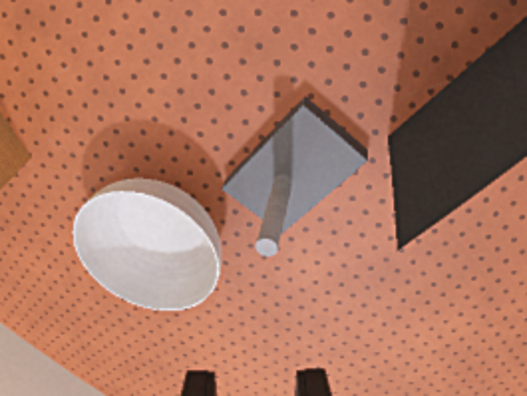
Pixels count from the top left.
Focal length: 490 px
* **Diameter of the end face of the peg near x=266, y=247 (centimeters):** 1.3
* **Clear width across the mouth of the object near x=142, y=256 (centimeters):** 11.4
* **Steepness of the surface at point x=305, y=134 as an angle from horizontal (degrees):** 0
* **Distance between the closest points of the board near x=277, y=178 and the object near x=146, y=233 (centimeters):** 2.0
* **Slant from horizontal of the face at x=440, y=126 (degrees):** 90
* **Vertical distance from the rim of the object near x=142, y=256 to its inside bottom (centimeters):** 4.0
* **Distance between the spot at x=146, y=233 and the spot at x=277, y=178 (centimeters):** 13.4
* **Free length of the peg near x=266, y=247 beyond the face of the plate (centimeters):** 6.8
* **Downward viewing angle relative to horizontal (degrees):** 54
